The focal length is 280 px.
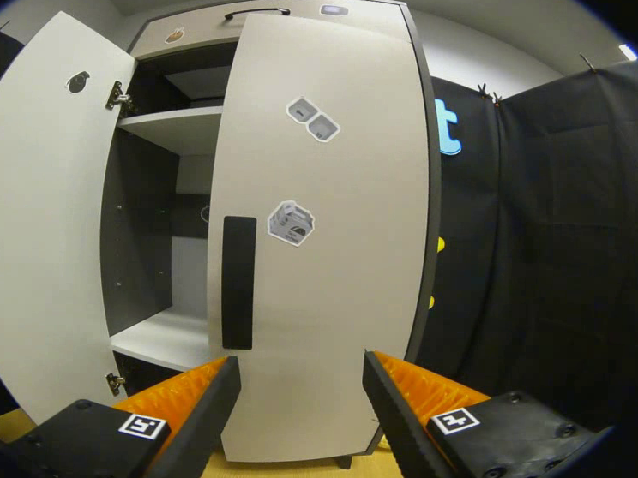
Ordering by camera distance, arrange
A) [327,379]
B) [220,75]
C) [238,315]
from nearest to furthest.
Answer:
1. [238,315]
2. [327,379]
3. [220,75]

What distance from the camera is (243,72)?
11.38 inches

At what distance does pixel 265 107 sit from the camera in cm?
29.5

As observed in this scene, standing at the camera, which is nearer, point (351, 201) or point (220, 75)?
point (351, 201)

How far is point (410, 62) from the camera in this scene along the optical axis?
30.4 centimetres

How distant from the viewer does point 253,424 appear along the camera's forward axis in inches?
13.16

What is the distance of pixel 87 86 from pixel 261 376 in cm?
53.5

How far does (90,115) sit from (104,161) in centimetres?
9.3

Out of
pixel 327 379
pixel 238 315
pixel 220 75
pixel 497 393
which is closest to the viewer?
pixel 238 315

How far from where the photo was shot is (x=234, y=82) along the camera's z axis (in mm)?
289

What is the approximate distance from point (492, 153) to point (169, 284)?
4.183ft

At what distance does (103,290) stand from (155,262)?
0.193 m

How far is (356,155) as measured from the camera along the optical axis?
1.007 feet

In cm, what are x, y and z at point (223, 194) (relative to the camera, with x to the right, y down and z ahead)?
(-10.9, -5.8, 29.8)

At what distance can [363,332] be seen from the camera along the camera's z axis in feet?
1.063

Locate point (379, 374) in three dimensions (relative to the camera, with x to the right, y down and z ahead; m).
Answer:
(0.031, 0.074, 0.116)

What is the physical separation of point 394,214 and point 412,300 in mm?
124

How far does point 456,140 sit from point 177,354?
1.148 meters

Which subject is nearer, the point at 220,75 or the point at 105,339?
the point at 105,339

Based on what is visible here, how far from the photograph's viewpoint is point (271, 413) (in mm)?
332

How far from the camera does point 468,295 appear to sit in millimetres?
950

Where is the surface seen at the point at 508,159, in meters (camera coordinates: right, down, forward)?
(0.786, -0.357, 0.881)
